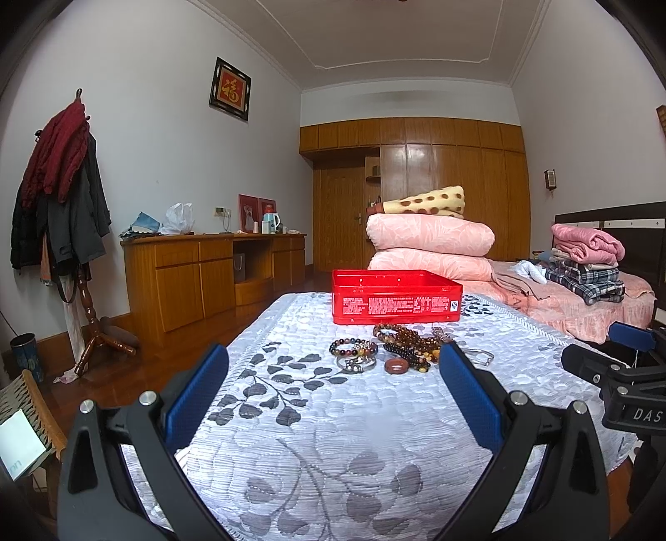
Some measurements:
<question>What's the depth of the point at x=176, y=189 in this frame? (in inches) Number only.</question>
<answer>70.2</answer>
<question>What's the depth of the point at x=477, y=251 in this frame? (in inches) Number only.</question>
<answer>43.5</answer>
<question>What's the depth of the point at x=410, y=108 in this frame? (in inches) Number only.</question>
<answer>128.6</answer>
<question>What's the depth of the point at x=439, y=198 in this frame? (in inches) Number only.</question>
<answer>46.5</answer>
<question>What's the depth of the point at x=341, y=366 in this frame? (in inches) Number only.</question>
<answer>11.3</answer>
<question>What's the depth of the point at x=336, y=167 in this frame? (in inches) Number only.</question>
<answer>167.1</answer>
